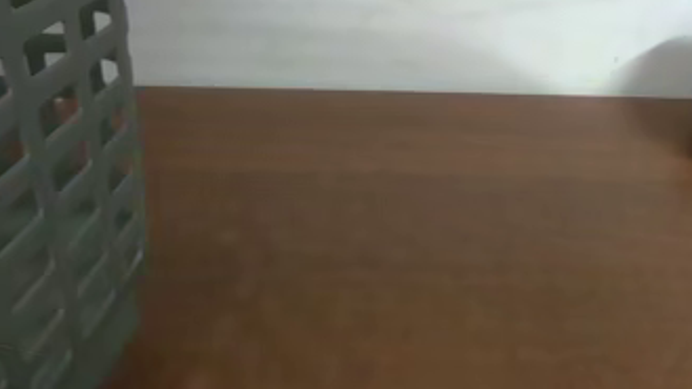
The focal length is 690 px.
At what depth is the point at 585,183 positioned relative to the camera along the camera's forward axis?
1.541ft

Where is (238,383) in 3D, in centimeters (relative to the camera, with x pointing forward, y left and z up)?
(33.5, 4.9, -8.9)

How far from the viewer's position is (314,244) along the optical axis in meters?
0.43

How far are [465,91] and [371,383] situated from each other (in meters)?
0.36

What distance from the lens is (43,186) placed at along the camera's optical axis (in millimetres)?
260

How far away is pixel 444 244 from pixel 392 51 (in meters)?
0.25

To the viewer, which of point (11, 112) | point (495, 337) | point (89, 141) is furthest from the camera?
point (495, 337)

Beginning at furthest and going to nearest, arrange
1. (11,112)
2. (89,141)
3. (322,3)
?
(322,3)
(89,141)
(11,112)

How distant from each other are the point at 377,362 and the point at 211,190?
0.21 metres

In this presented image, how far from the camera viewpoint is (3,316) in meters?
0.24

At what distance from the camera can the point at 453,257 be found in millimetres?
407

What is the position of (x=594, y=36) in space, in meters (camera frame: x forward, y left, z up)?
(0.574, -0.218, 0.139)

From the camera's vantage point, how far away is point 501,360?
1.092 ft

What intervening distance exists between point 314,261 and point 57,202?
171 mm

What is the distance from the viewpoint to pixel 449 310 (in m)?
0.37

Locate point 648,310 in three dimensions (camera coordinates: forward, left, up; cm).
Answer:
(35.3, -16.5, -6.3)

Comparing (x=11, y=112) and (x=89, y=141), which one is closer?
(x=11, y=112)

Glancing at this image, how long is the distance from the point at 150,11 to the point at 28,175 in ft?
1.36

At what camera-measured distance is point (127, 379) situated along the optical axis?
1.126 feet

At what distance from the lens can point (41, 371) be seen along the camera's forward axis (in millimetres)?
270

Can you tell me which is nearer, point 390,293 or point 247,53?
point 390,293

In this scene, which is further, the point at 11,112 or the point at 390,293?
the point at 390,293

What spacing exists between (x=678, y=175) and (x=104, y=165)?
383 millimetres
